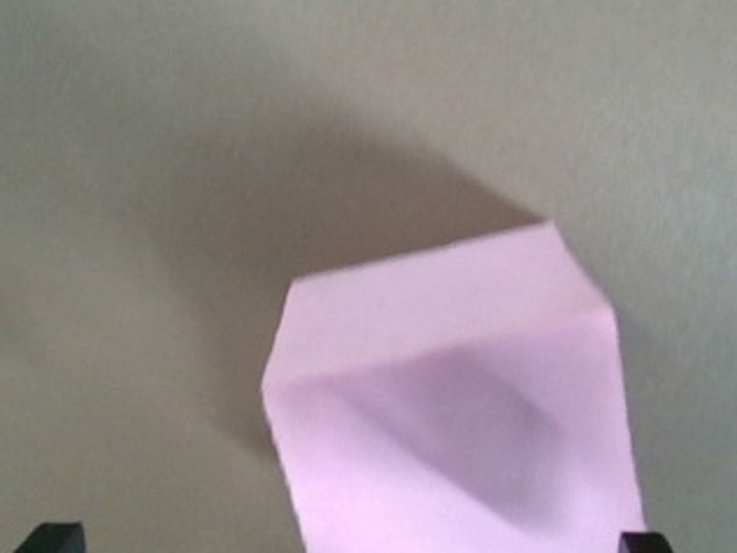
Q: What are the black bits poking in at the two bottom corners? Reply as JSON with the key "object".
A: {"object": "gripper fingertips"}
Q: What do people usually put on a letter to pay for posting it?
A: A postage stamp
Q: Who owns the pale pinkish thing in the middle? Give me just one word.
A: Unknown
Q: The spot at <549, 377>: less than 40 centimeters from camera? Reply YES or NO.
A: YES
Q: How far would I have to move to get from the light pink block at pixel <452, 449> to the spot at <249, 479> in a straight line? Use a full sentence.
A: The distance separating the light pink block at pixel <452, 449> and the spot at <249, 479> is roughly 8.6 centimeters.
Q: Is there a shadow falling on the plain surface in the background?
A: Yes, a dark, soft-edged shadow falls across it.
